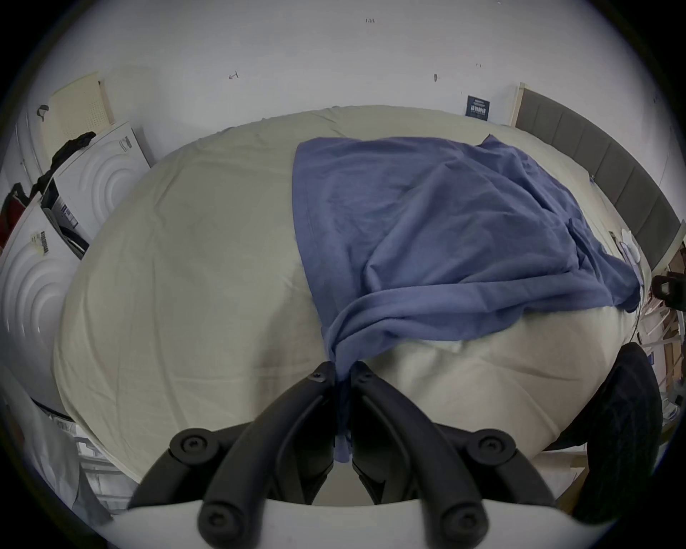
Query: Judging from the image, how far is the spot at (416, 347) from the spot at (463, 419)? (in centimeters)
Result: Estimated: 7.1 centimeters.
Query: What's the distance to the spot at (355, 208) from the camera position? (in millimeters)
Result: 224 millimeters, roughly.
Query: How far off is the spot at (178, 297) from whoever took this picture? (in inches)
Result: It's roughly 7.0 inches from the lens.
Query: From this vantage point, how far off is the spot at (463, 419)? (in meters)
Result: 0.110 meters or so.
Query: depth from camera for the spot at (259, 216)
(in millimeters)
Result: 240 millimeters or so.
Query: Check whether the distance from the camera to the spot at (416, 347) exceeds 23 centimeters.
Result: No
